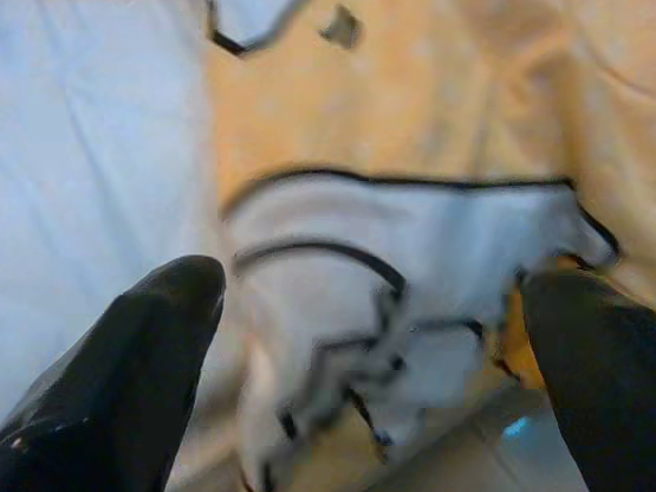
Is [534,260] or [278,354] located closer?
[278,354]

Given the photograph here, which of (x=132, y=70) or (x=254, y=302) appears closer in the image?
(x=254, y=302)

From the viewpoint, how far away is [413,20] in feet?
0.787

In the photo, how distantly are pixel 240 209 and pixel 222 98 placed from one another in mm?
60

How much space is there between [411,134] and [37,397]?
19.9 cm

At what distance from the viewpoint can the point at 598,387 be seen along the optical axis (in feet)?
0.242

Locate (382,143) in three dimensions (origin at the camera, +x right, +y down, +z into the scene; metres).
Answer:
(0.025, -0.048, 0.226)

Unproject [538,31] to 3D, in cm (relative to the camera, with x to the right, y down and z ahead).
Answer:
(10.6, -10.8, 23.8)

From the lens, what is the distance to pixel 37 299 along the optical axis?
0.209 metres

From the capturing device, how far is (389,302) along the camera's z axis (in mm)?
228

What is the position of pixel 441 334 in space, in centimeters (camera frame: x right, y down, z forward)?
(6.0, 4.7, 25.6)

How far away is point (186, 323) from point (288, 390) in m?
0.143

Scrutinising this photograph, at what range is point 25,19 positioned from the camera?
0.979 feet

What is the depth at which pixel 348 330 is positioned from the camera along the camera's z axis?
220 mm

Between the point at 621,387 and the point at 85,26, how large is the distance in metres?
0.328

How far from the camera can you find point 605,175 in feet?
0.812

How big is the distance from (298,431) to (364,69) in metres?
0.179

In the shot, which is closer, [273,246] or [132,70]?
[273,246]

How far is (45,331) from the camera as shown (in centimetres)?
20.6

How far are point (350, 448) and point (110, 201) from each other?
17.8 centimetres

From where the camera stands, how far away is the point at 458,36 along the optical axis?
240 mm
